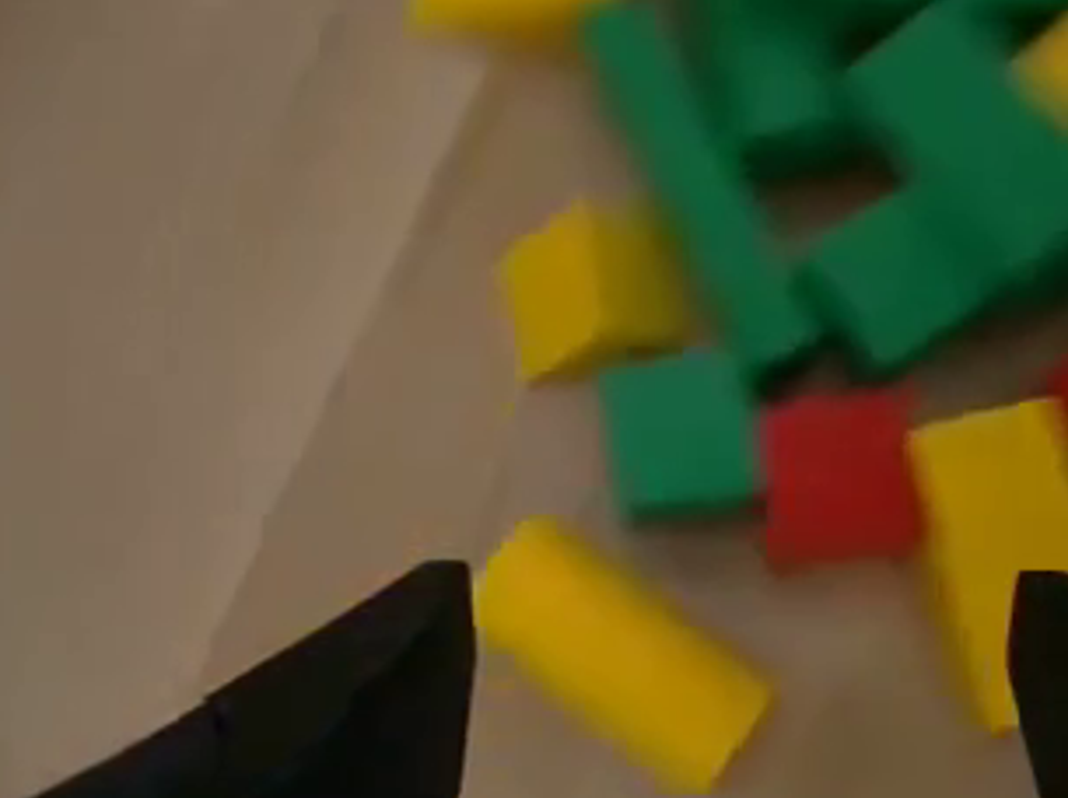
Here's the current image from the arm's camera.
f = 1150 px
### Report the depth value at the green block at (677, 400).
It's roughly 230 millimetres from the lens.

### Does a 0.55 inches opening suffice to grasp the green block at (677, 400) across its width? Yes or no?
no

